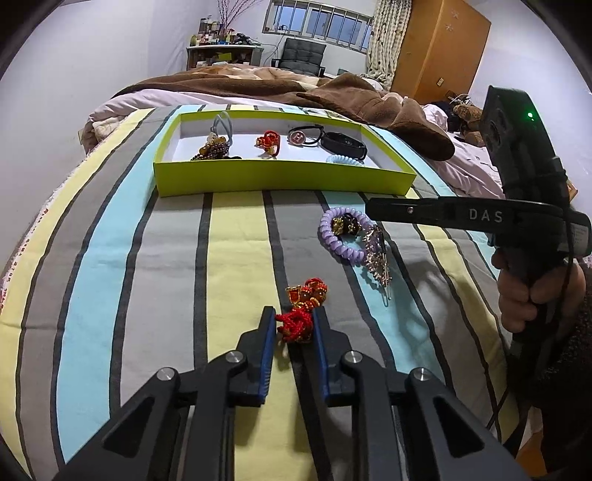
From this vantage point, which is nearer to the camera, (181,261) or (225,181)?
(181,261)

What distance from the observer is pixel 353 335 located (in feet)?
0.41

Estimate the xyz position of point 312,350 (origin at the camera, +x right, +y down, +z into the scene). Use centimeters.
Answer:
(1.1, 5.2, 11.7)

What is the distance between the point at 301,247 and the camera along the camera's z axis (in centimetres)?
16.4

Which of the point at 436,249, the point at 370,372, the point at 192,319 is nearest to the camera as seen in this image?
the point at 370,372

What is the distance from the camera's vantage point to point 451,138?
735mm

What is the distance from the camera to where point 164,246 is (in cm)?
14.0

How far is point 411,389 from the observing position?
5.8 cm

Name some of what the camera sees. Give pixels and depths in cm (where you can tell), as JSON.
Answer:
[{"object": "purple coil tie", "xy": [339, 245]}, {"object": "lime-green tray", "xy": [281, 177], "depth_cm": 19.1}, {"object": "rhinestone hair clip", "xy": [377, 259], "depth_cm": 16.5}, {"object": "brown blanket", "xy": [332, 92], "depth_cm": 63.4}]

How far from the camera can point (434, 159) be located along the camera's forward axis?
0.57 meters

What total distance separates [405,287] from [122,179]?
0.28 metres

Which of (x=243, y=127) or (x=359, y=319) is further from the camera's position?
(x=243, y=127)

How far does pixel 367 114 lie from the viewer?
586 millimetres

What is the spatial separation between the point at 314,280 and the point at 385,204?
0.08 m

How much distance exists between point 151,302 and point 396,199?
0.18 m

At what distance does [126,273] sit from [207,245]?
0.199 ft

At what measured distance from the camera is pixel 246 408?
91 mm

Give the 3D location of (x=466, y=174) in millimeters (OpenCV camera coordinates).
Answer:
(621, -287, 600)
